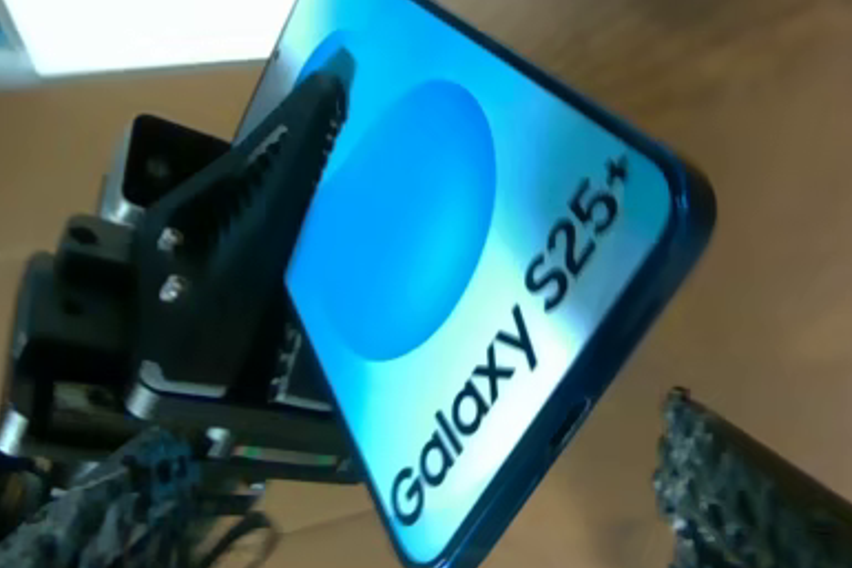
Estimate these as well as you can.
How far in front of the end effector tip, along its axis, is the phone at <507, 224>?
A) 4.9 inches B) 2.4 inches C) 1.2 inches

C

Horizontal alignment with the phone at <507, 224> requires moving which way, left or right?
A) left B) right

B

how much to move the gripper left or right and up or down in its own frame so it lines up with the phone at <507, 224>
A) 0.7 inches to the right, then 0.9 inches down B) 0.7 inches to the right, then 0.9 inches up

B

